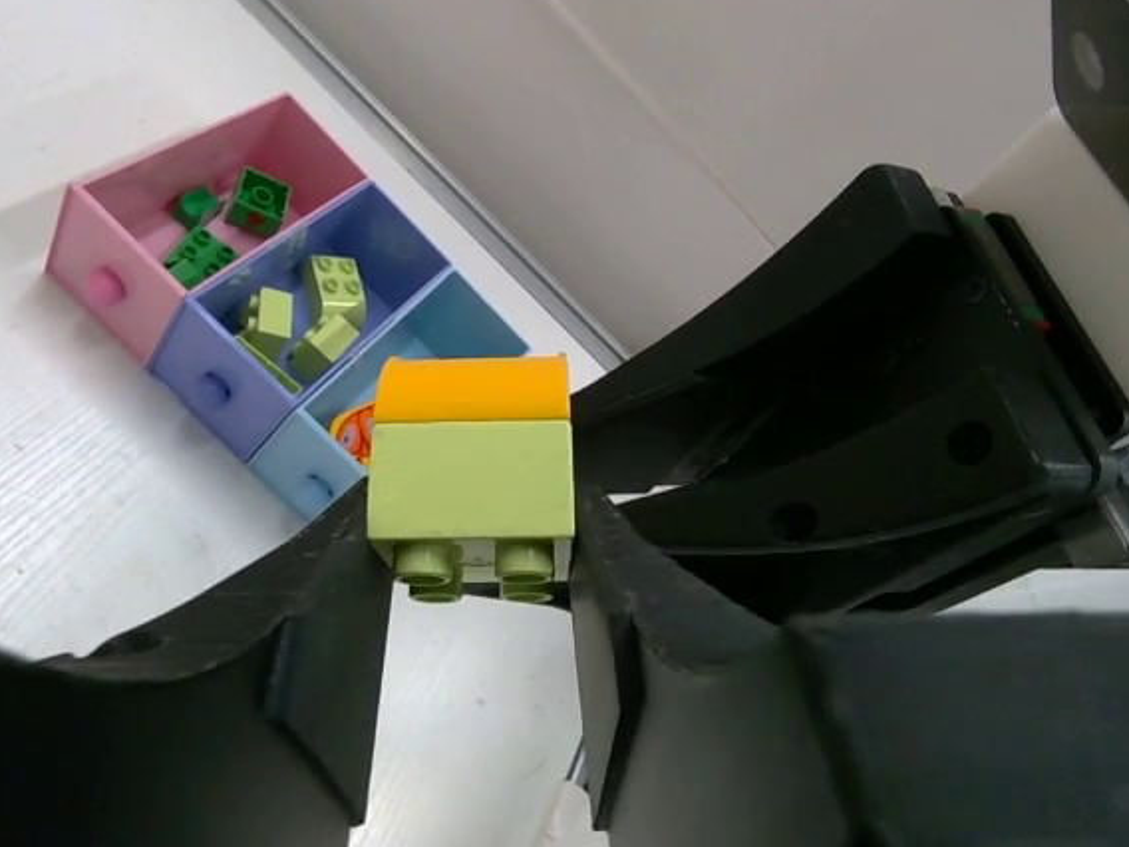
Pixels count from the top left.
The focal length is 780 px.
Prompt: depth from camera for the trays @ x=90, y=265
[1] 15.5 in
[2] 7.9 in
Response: 1

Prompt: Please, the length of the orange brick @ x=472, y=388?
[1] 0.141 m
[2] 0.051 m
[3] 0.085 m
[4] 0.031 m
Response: 4

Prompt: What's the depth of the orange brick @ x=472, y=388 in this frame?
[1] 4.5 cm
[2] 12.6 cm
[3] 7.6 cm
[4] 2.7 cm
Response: 2

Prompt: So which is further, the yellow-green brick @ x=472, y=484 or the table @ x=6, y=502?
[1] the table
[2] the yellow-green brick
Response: 1

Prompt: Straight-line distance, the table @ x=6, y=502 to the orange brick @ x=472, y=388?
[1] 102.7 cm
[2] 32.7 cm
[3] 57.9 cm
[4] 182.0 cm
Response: 2

